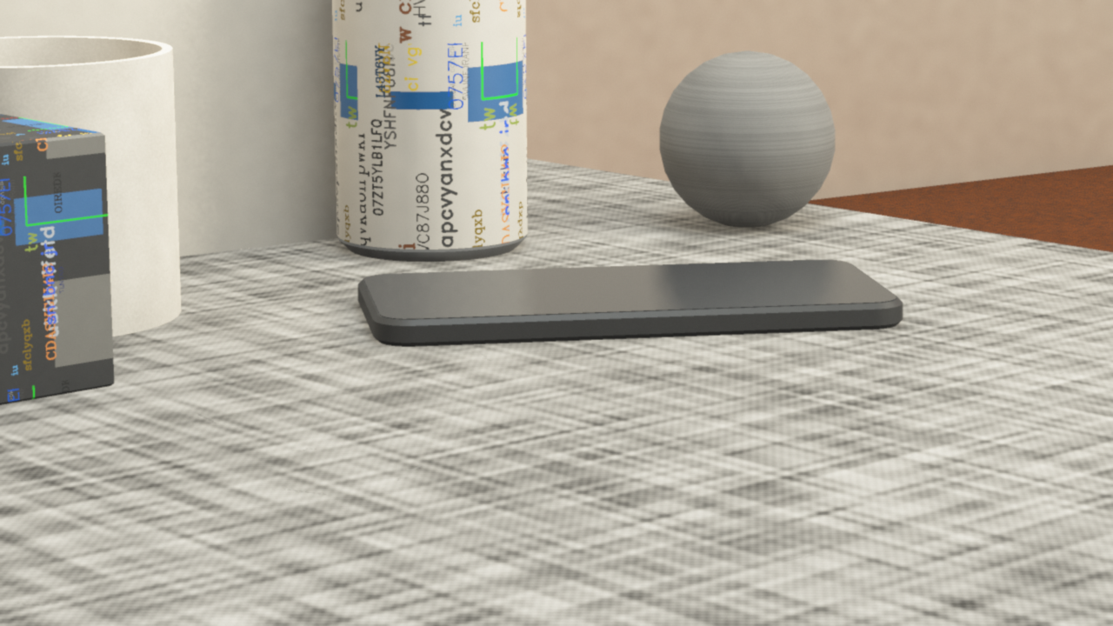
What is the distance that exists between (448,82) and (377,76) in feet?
0.079

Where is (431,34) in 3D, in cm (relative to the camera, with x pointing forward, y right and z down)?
(96.0, -4.1, -9.2)

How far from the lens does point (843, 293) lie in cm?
87.6

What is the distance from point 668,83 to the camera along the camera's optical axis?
194.52 inches

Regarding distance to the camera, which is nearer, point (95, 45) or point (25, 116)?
point (25, 116)

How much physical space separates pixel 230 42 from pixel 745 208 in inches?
7.44

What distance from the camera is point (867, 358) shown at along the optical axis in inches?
32.41

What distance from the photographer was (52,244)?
775 millimetres

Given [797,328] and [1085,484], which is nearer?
[1085,484]

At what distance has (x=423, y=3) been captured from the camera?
3.142 ft

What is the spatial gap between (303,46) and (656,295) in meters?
0.197

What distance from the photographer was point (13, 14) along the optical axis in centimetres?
94.3

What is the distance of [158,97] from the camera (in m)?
0.866

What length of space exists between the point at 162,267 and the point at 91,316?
90 millimetres

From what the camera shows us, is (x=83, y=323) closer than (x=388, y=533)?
No

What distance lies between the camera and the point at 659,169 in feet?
16.274

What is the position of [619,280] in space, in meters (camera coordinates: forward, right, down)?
(0.899, 0.020, -0.010)
